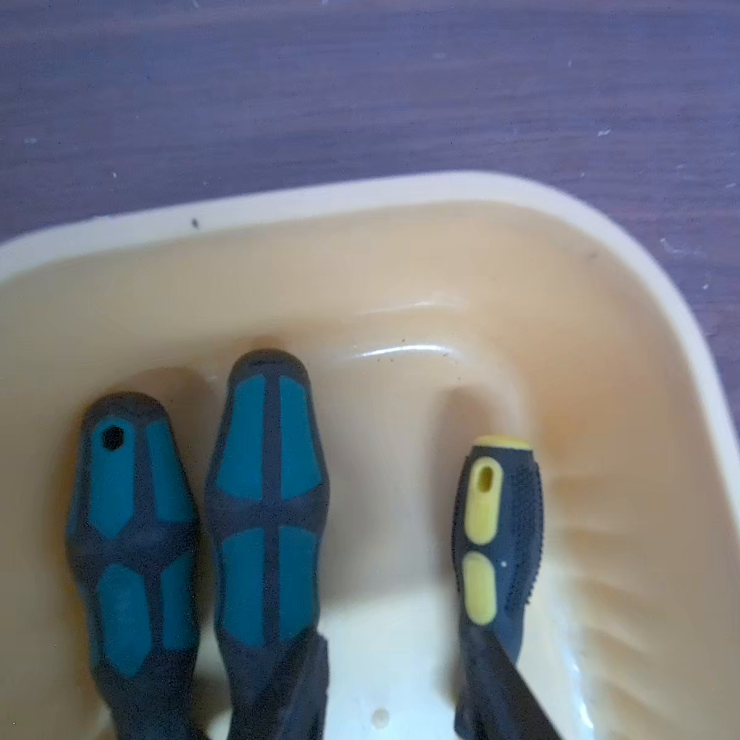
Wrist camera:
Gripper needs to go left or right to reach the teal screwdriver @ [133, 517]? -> Looks like left.
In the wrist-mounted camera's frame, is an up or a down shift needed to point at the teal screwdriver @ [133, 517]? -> Shift up, then it points at the teal screwdriver @ [133, 517].
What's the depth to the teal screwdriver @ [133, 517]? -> Its depth is about 10.0 cm.
